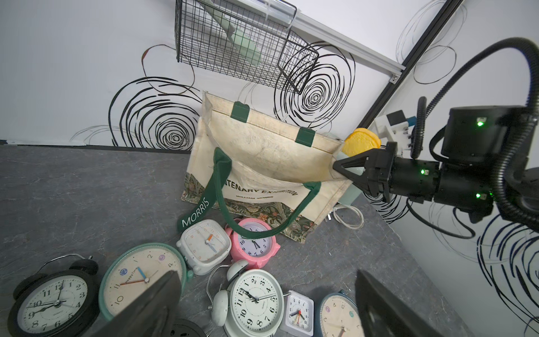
Q1. If the camera-carrying gripper advances 20 centimetres, do the fingertips stop short of the point even with the cream boxy canvas bag seen at 263,152? Write 1 for yes and 0 for no.
A1. 1

Q2. If the gripper's fingertips can travel only 70 centimetres, is the white twin-bell alarm clock seen at 256,302 out of reach? Write 1 for yes and 0 for no.
A2. 0

Q3. Considering only the image's vertical axis, to reach the cream boxy canvas bag seen at 263,152, which way does the white twin-bell alarm clock seen at 256,302 need to move?
A3. up

